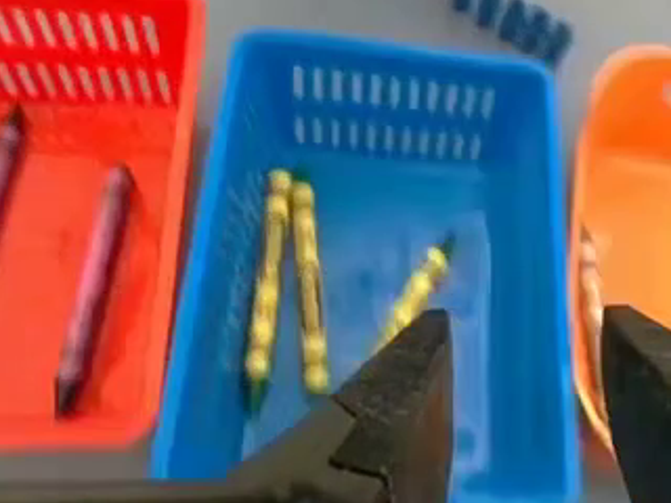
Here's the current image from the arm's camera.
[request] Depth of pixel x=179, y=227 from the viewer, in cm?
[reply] Approx. 21.0 centimetres
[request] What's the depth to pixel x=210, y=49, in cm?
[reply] Approx. 30.5 centimetres
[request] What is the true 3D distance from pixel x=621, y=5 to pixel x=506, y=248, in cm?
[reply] Approx. 16.5 centimetres
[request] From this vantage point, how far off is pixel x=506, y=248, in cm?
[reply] Approx. 24.9 centimetres
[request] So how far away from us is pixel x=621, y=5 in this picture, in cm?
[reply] Approx. 32.2 centimetres
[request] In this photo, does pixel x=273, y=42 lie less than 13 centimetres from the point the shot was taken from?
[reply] No
